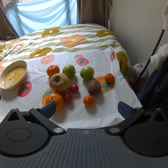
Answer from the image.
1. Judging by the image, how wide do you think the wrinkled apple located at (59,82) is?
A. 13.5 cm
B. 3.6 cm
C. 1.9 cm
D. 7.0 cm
D. 7.0 cm
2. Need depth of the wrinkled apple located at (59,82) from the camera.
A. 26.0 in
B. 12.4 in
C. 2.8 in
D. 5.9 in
B. 12.4 in
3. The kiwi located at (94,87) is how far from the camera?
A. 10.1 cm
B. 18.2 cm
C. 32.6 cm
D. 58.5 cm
C. 32.6 cm
